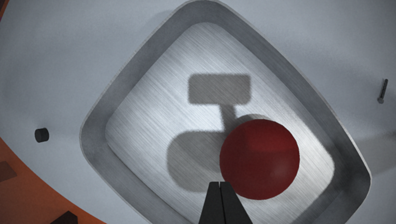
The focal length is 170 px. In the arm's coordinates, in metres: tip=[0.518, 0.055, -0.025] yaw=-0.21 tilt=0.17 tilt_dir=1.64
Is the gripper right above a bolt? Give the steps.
Bolt: at (381, 98)
Going straight down, the gripper lands at: (216, 154)
Gap right in the picture ≈ 0.234 m
Gap up in the picture ≈ 0.062 m
Picture right, in the arm's axes = (cos(yaw), sin(yaw)) = (cos(-0.21), sin(-0.21)) = (0.978, -0.208)
Picture up, in the arm's axes = (-sin(yaw), cos(yaw)) = (0.208, 0.978)
Move = gap right * picture right + gap up * picture up = 0.234 * (0.978, -0.208) + 0.062 * (0.208, 0.978) = (0.242, 0.012) m
New position = tip + move = (0.518, 0.055) + (0.242, 0.012) = (0.760, 0.067) m
Distance to move = sqrt(0.242^2 + 0.012^2) = 0.242 m
Lined up (within 0.02 m)? 0.242 >= 0.02, so no
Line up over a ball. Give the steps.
Ball: at (259, 159)
Going straight down, the gripper lands at: (216, 154)
Gap right in the picture ≈ 0.026 m
Gap up in the picture ≈ 0.014 m (as if seen from straight overhead; perspective puts the point's pixel below the landing spot)
Picture right, in the arm's axes = (cos(yaw), sin(yaw)) = (cos(-0.21), sin(-0.21)) = (0.978, -0.208)
Picture up, in the arm's axes = (-sin(yaw), cos(yaw)) = (0.208, 0.978)
Move = gap right * picture right + gap up * picture up = 0.026 * (0.978, -0.208) + 0.014 * (0.208, 0.978) = (0.028, 0.008) m
New position = tip + move = (0.518, 0.055) + (0.028, 0.008) = (0.546, 0.063) m
Distance to move = sqrt(0.028^2 + 0.008^2) = 0.029 m
Lined up already (within 0.02 m)? 0.029 >= 0.02, so no
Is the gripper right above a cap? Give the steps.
Cap: at (41, 135)
Going straight down, the gripper lands at: (216, 154)
Gap right in the picture ≈ -0.241 m
Gap up in the picture ≈ 0.009 m
Picture right, in the arm's axes = (cos(yaw), sin(yaw)) = (cos(-0.21), sin(-0.21)) = (0.978, -0.208)
Picture up, in the arm's axes = (-sin(yaw), cos(yaw)) = (0.208, 0.978)
Move = gap right * picture right + gap up * picture up = -0.241 * (0.978, -0.208) + 0.009 * (0.208, 0.978) = (-0.234, 0.059) m
New position = tip + move = (0.518, 0.055) + (-0.234, 0.059) = (0.284, 0.114) m
Distance to move = sqrt((-0.234)^2 + 0.059^2) = 0.241 m
Lined up (within 0.02 m)? 0.241 >= 0.02, so no
